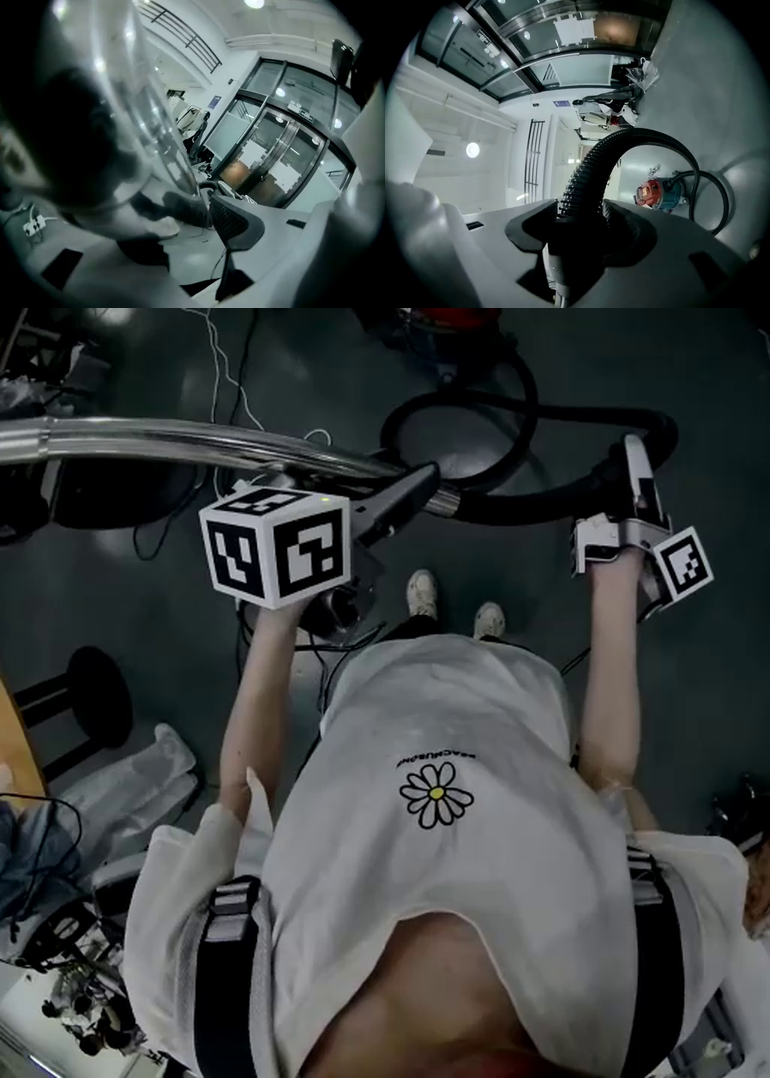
Query: I'd like the distance from the camera to the spot at pixel [233, 122]. Answer in a sentence.
Result: I'd say 2.44 m.
Query: How far away does the spot at pixel [252, 173] sit from the point where this was shot? Tell me briefly.
Result: 1.85 m or so.
Query: What is the direct line distance between the spot at pixel [259, 104] and the spot at pixel [201, 119]? Tell me briefly.
Result: Roughly 1.65 m.
Query: Which lies at a shorter distance from the camera: the spot at pixel [254, 136] or the spot at pixel [201, 119]? Tell me briefly.
Result: The spot at pixel [254, 136], it seems.
Query: Along the viewing direction, how far away is the spot at pixel [259, 104]? Answer in a sentence.
Result: It's 1.93 m away.
